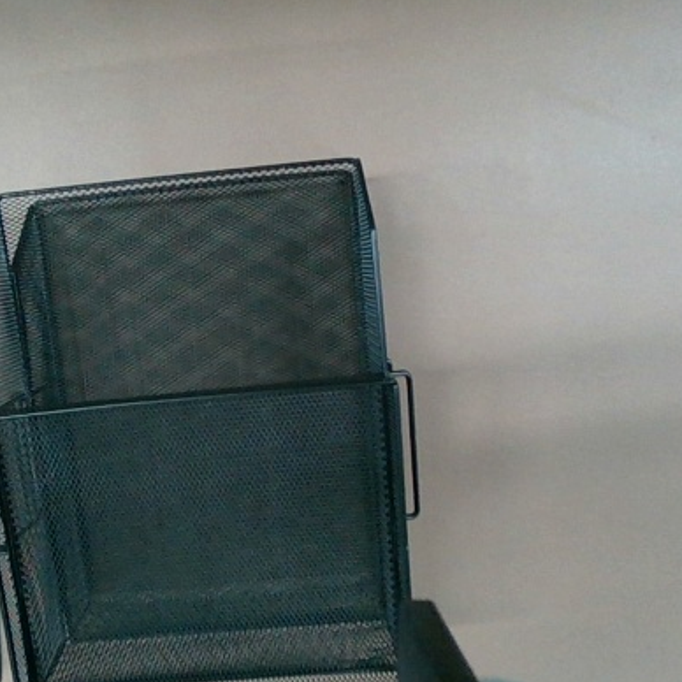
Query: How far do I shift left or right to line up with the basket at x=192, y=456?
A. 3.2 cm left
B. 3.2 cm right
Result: A. 3.2 cm left
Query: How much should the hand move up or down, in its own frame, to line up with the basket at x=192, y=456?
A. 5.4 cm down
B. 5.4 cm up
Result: A. 5.4 cm down
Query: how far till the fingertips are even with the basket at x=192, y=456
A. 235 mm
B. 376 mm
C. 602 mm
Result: B. 376 mm
